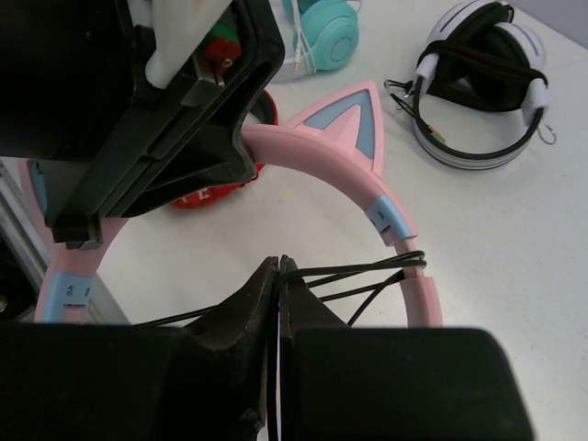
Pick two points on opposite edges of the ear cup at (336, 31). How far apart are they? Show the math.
Actual size: about 6.3 cm
Edges: (309, 42), (356, 24)
Size in the image = sqrt((356 - 309)^2 + (42 - 24)^2) = 50 px
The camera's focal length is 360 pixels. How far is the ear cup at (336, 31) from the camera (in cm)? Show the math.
Distance = focal length * actual size / size in the image = 360 * 6.3 / 50 = 45.4 cm
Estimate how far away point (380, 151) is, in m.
0.17
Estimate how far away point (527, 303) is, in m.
0.37
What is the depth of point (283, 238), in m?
0.40
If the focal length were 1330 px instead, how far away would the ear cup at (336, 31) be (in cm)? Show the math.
Distance = focal length * actual size / size in the image = 1330 * 6.3 / 50 = 167.6 cm
